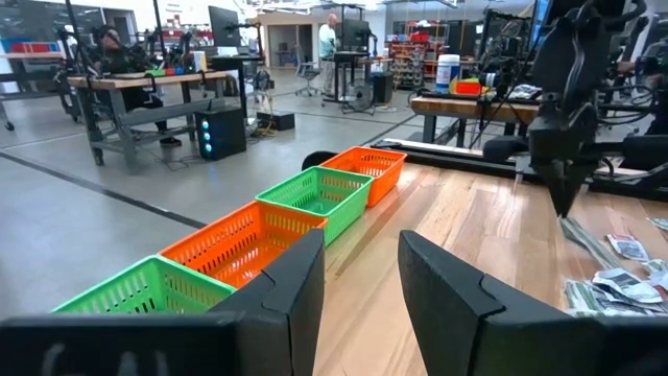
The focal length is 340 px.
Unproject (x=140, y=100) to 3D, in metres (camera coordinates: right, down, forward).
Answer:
(-1.794, -0.827, 3.073)

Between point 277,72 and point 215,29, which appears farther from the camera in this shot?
point 277,72

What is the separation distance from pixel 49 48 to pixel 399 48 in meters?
5.163

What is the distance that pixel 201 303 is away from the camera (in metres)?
0.297

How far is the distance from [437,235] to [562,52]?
0.258 m

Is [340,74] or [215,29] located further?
[340,74]

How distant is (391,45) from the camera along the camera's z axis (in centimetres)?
528.7

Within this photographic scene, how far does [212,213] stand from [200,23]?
9.584ft

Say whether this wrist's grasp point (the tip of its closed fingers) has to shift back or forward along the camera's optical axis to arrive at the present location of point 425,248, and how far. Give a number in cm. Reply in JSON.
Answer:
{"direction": "back", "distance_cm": 1.9}

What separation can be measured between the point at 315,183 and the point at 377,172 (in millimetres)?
150

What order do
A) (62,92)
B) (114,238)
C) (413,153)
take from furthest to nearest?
(62,92) > (114,238) > (413,153)

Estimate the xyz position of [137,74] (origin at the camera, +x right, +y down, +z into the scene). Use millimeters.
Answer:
(-1751, -1024, 2949)

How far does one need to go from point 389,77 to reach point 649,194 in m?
5.172

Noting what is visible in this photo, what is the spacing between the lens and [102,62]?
2871 millimetres

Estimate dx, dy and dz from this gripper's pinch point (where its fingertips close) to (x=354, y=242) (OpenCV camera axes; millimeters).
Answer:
(14, 50, 346)

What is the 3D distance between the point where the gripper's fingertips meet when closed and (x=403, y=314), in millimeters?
250

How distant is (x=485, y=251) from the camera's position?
43.6cm

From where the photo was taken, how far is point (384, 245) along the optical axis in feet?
1.466

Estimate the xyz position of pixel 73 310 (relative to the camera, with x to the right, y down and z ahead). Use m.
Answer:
(-0.208, 0.095, 0.265)

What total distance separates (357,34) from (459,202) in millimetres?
5169

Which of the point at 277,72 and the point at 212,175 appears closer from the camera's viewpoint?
the point at 212,175

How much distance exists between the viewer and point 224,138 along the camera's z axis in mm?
3425

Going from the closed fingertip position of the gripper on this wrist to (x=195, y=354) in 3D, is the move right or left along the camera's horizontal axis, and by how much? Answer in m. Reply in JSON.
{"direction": "left", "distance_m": 0.025}

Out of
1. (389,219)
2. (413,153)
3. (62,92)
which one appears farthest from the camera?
(62,92)

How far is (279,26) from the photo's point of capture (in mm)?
5469

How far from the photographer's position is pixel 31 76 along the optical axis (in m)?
4.845

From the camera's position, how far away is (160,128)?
139.08 inches
